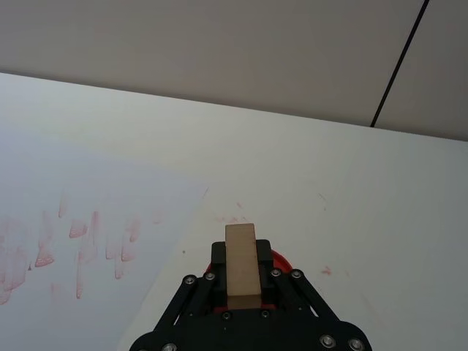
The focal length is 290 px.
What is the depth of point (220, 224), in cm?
26.1
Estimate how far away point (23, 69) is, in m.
0.43
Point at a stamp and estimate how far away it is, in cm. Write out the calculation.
Position in the image: (240, 265)
Endpoints: (226, 266), (257, 265)
Size in pixels = √((257 - 226)² + (266 - 265)²) = 31 px
Actual size ≈ 1.6 cm
Depth = focal length · actual size / size in pixels = 290 · 1.6 / 31 = 15.0 cm
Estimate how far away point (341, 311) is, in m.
0.22
